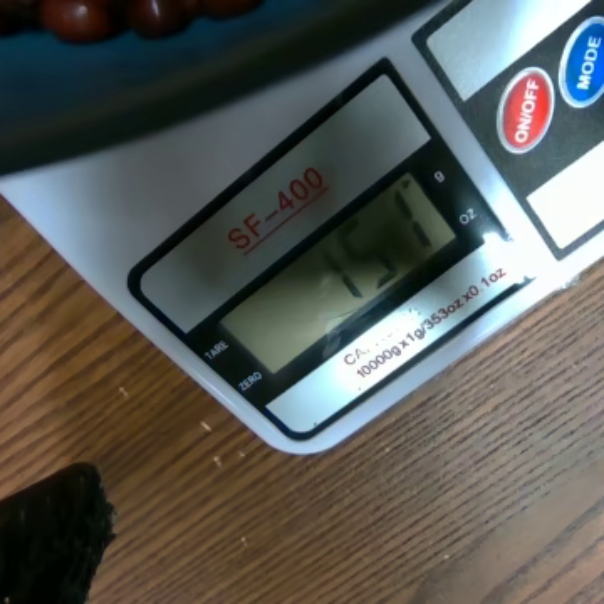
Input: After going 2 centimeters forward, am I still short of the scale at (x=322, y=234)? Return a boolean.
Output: true
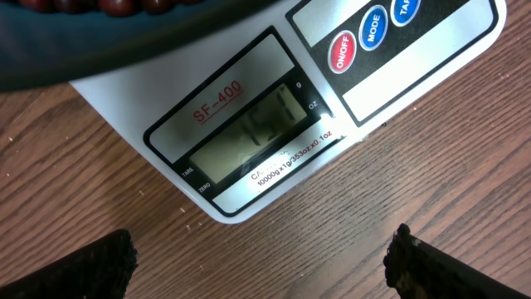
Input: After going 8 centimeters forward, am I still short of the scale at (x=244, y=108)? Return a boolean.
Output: false
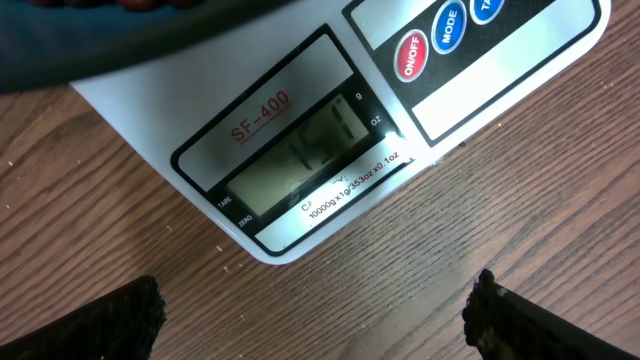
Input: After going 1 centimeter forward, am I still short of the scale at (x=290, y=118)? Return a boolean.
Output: true
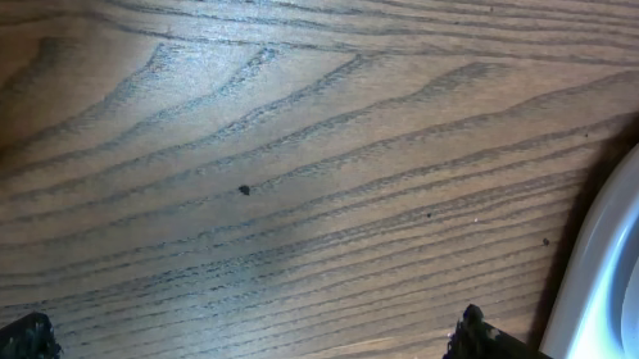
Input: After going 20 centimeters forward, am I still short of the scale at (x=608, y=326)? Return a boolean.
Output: false
